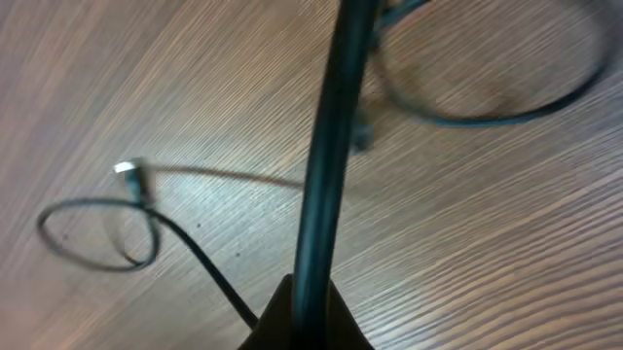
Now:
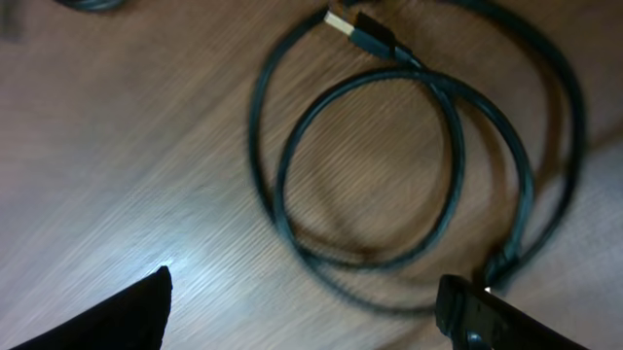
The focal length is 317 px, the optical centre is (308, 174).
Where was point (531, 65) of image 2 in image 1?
out of view
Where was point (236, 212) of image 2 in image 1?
out of view
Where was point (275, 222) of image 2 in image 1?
out of view
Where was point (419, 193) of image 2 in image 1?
out of view
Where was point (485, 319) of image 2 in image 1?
on the gripper
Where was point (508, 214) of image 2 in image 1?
out of view
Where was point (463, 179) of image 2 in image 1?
out of view
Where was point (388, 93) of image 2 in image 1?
out of view
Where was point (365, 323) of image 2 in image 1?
out of view
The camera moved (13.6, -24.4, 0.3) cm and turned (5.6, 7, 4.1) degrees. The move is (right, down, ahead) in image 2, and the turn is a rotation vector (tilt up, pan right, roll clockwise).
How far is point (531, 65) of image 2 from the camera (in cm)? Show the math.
Same point in image 1: out of view, so can't triangulate
Depth: about 14.3 cm
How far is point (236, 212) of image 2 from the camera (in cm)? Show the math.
Same point in image 1: out of view, so can't triangulate
Depth: about 18.0 cm
